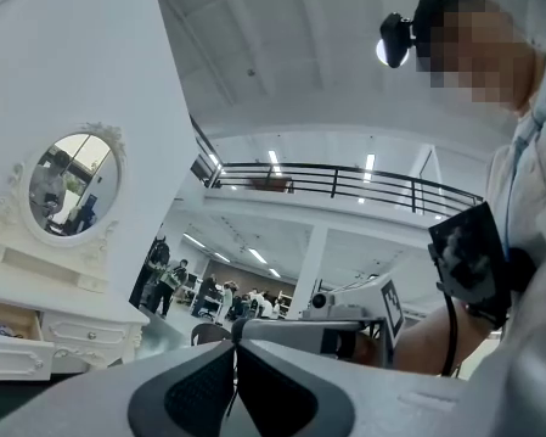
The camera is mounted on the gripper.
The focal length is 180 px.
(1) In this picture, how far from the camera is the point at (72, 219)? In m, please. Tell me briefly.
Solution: From where the picture was taken, the point at (72, 219) is about 0.613 metres away.
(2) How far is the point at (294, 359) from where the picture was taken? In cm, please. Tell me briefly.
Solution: The z-distance from the camera to the point at (294, 359) is 7.3 centimetres.
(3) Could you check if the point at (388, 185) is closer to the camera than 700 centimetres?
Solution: yes
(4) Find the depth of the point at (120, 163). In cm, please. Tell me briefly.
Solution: The point at (120, 163) appears at a camera distance of 82.3 centimetres.
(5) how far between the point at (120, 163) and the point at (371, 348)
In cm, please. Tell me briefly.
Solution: From the point at (120, 163) to the point at (371, 348) it is 124.6 centimetres.
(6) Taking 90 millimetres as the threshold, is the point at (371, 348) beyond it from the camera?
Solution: yes
